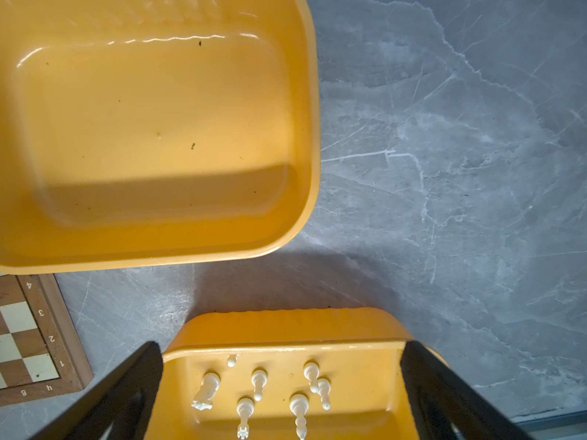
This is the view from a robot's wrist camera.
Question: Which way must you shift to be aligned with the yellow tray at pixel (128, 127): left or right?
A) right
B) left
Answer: B

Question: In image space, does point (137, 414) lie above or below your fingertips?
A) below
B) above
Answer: A

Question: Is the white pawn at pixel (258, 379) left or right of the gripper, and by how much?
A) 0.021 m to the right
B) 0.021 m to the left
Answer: B

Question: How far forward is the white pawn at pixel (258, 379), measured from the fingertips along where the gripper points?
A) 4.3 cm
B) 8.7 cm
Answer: B

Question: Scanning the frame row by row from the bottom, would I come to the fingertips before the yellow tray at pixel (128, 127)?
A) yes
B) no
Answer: A

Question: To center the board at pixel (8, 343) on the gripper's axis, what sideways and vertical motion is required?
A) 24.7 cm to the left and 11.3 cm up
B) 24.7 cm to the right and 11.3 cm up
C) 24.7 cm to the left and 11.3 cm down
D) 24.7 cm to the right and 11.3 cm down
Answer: C

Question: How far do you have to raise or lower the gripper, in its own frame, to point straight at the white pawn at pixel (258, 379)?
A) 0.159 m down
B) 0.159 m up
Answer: A

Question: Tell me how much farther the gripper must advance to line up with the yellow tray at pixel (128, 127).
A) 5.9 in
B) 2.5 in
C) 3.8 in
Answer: A

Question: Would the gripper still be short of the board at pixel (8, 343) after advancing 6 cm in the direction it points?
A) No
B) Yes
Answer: B

